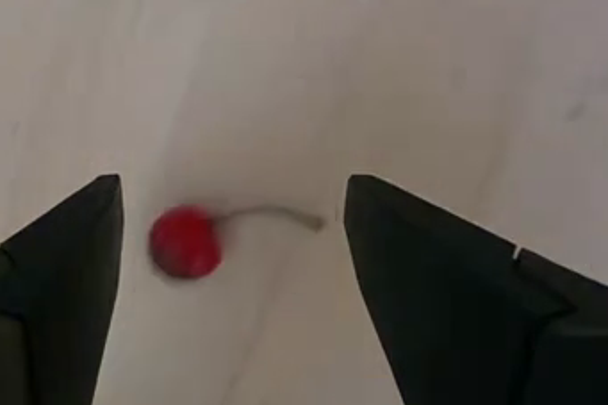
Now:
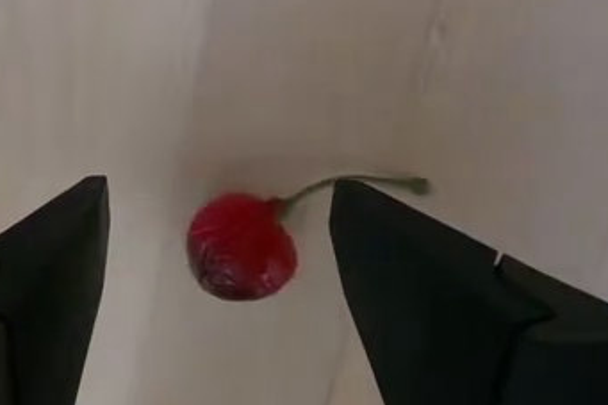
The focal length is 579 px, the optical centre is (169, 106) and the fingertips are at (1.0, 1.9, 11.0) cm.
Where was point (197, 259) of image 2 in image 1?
[154, 245]
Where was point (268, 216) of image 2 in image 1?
[207, 226]
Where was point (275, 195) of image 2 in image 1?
[216, 212]
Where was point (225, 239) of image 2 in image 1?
[174, 240]
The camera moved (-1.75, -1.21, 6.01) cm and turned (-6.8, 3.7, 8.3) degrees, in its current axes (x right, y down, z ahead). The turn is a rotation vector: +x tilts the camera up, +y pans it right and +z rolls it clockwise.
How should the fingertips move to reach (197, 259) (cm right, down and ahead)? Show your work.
Same point in image 1: (154, 245)
Lens distortion: small
Without the rotation = (154, 245) rotated by (6.8, -3.7, -8.3) degrees = (132, 178)
Disparity in y = 178 - 259 = -81 px
Pixels from centre = 178 - 106 = 72 px
Depth = (focal length * move down - pixels from centre * move ahead) / disparity = (579 * (-1.21) - 72 * 6.01) / (-81) = (-700.59 - 432.72) / (-81) = -1133.31 / (-81) = 14.0 cm
Right of the camera = (x - centre x) * depth / focal length = (197 - 169) * 14.0 / 579 = 0.7 cm
Down from the camera = (y - centre y) * depth / focal length = (259 - 106) * 14.0 / 579 = 3.7 cm
Offset = (right, down, depth) - fingertips = (0.7, 3.7, 14.0) - (1.0, 1.9, 11.0) = (-0.3, 1.8, 3.0) cm
Between the fingers? no
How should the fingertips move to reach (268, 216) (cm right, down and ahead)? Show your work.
Same point in image 1: (207, 226)
Lens distortion: small
Without the rotation = (207, 226) rotated by (6.8, -3.7, -8.3) degrees = (181, 152)
Disparity in x = 181 - 268 = -87 px
Pixels from centre = 181 - 169 = 12 px
Depth = (focal length * move right - pixels from centre * move ahead) / disparity = (579 * (-1.75) - 12 * 6.01) / (-87) = (-1013.25 - 72.12) / (-87) = -1085.37 / (-87) = 12.5 cm
Right of the camera = (x - centre x) * depth / focal length = (268 - 169) * 12.5 / 579 = 2.1 cm
Down from the camera = (y - centre y) * depth / focal length = (216 - 106) * 12.5 / 579 = 2.4 cm
Offset = (right, down, depth) - fingertips = (2.1, 2.4, 12.5) - (1.0, 1.9, 11.0) = (1.1, 0.5, 1.5) cm
Between the fingers? maybe
